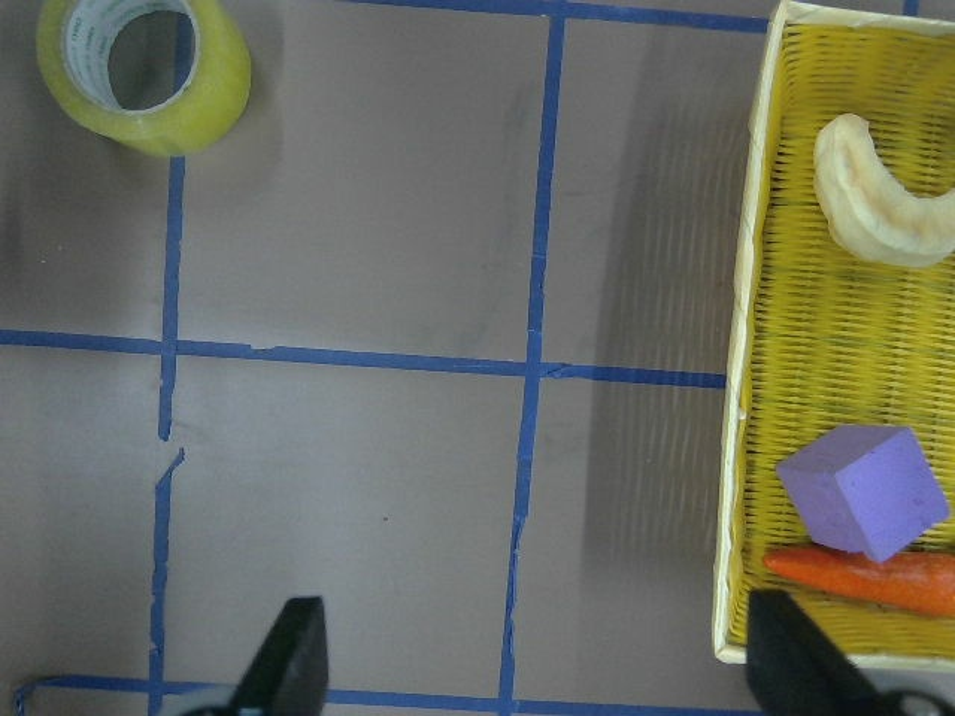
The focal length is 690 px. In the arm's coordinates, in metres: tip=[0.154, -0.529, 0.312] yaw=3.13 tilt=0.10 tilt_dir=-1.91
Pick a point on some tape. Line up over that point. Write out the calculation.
Tape: pixel (78, 30)
Where the gripper would land: (488, 441)
Error right in the picture: about -0.242 m
Error up in the picture: about 0.258 m
Picture right, in the arm's axes = (cos(yaw), sin(yaw)) = (cos(3.13), sin(3.13)) = (-1.000, 0.012)
Picture up, in the arm's axes = (-sin(yaw), cos(yaw)) = (-0.012, -1.000)
Move = error right * picture right + error up * picture up = -0.242 * (-1.000, 0.012) + 0.258 * (-0.012, -1.000) = (0.239, -0.261) m
Goal = tip + move = (0.154, -0.529) + (0.239, -0.261) = (0.393, -0.790) m
Distance to move = sqrt(0.239^2 + (-0.261)^2) = 0.354 m
Lined up to begin with (within 0.02 m)? 0.354 >= 0.02, so no
